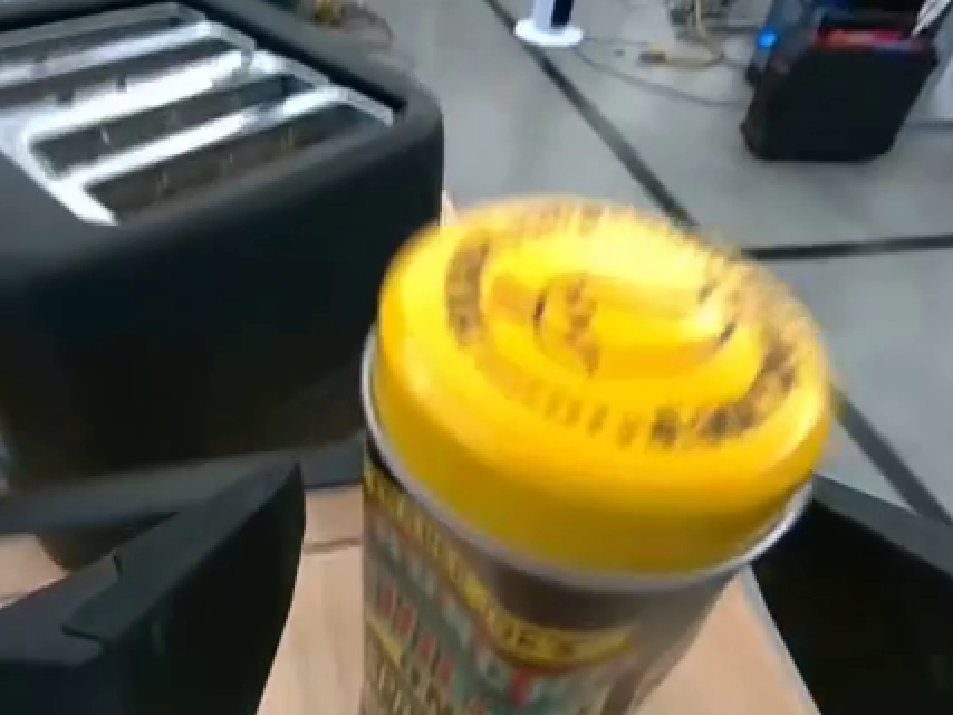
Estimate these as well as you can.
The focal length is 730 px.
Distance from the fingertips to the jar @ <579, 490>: 4.7 cm.
